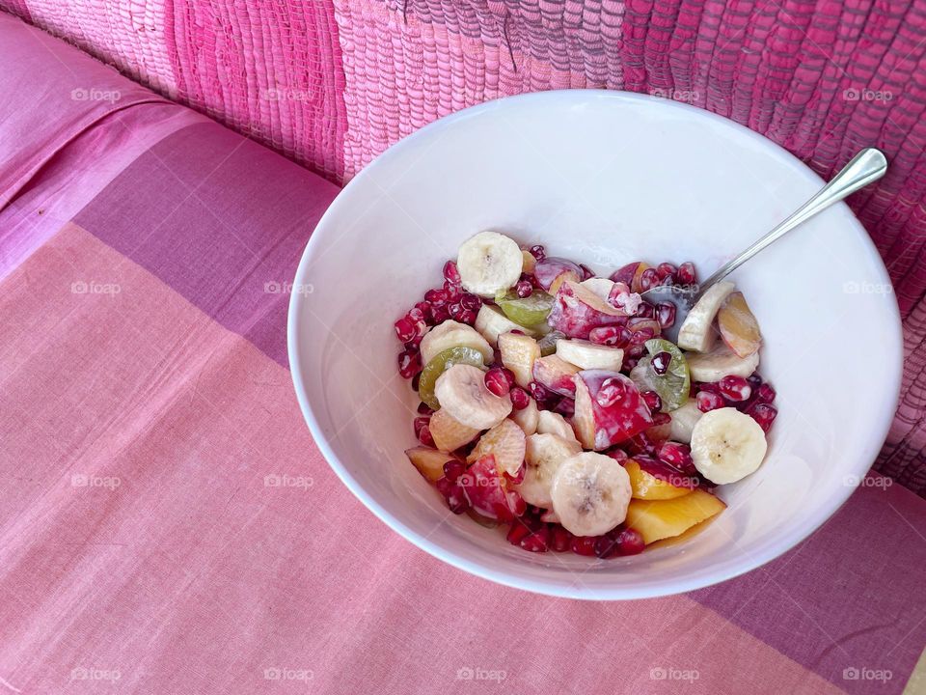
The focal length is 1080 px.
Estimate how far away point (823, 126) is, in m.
0.406
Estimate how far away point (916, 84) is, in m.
0.372
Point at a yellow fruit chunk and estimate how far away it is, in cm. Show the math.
Location: (671, 514)
Endpoints: (625, 523), (724, 504)
Span in the image = sqrt((724 - 625)^2 + (523 - 504)^2) = 101 px
Real span: about 3.8 cm
Distance from the camera = focal length * real span / span in the image = 1080 * 3.8 / 101 = 40.6 cm
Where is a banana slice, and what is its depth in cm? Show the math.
Location: (590, 493)
Endpoints: (588, 535), (592, 452)
Span in the image = sqrt((592 - 588)^2 + (535 - 452)^2) = 83 px
Real span: about 3.1 cm
Distance from the camera = focal length * real span / span in the image = 1080 * 3.1 / 83 = 40.3 cm
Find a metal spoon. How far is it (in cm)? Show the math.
Location: (808, 209)
Endpoints: (652, 302), (884, 155)
Span in the image = sqrt((884 - 652)^2 + (302 - 155)^2) = 275 px
Real span: about 10.2 cm
Distance from the camera = focal length * real span / span in the image = 1080 * 10.2 / 275 = 40.1 cm
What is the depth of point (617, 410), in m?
0.421
